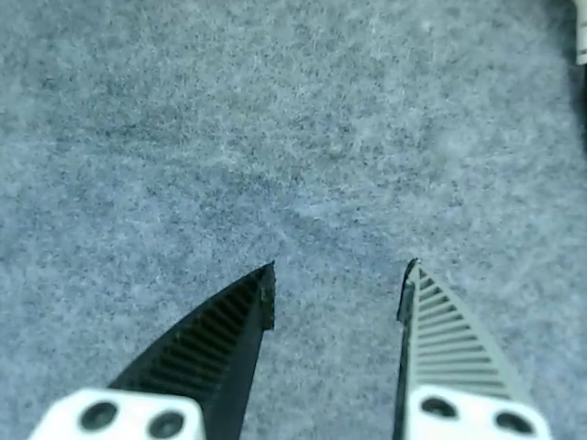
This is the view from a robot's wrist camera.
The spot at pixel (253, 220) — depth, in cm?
approx. 15.3cm
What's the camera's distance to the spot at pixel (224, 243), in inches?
approx. 6.0in
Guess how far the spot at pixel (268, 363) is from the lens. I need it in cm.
approx. 14.7cm
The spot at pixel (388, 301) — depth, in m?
approx. 0.145m
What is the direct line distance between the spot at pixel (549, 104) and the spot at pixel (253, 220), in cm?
approx. 11.2cm
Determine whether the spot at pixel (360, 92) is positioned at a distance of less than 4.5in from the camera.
no
